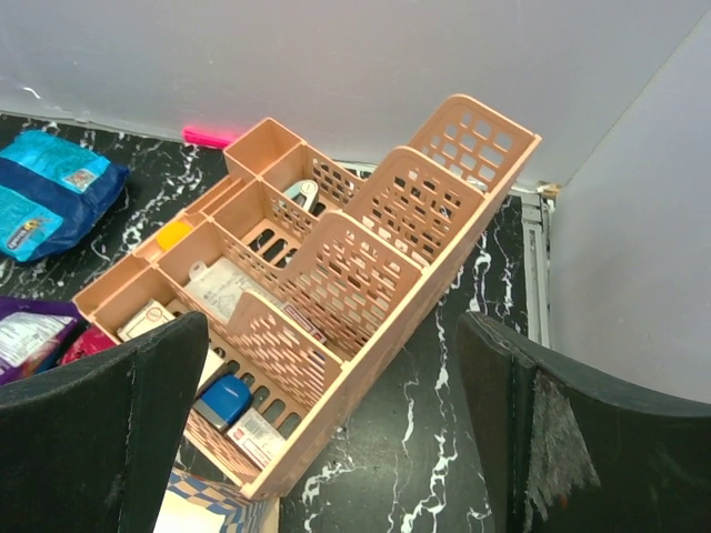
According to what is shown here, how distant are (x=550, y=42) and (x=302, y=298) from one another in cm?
40.4

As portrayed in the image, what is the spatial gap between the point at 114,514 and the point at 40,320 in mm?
476

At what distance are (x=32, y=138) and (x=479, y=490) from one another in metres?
0.724

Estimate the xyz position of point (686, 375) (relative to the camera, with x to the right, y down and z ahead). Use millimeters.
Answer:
(277, 88, 362)

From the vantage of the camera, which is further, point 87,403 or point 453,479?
point 453,479

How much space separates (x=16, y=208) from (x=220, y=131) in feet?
0.931

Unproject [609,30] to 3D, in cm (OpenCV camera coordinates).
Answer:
(27.7, -26.3, 47.3)

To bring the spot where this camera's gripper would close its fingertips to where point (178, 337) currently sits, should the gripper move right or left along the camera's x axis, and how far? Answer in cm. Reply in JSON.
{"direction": "left", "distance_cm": 4.2}

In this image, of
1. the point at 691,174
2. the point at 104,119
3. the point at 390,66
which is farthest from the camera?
the point at 104,119

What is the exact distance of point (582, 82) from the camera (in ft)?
1.736

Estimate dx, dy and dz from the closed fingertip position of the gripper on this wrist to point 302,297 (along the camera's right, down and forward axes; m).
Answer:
(-0.051, 0.012, 0.330)

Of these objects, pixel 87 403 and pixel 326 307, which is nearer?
pixel 87 403

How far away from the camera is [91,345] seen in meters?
0.497

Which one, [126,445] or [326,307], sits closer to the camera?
[126,445]

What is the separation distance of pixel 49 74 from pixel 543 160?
0.723 meters

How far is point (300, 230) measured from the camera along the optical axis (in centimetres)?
57.1

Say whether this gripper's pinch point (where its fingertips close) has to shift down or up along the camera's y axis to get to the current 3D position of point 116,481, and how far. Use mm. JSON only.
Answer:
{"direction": "down", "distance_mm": 27}

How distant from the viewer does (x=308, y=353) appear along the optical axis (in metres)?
0.282

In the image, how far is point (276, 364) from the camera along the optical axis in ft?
1.306

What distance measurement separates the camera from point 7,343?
0.436 metres

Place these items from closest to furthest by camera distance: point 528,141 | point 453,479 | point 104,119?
1. point 528,141
2. point 453,479
3. point 104,119

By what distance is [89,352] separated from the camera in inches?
19.56

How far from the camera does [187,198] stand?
61.5 cm

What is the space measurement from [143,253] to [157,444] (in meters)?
0.475

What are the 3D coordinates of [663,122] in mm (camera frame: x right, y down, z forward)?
(330, -159, 463)

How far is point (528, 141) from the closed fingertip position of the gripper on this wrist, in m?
0.281

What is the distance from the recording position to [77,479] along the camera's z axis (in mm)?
76
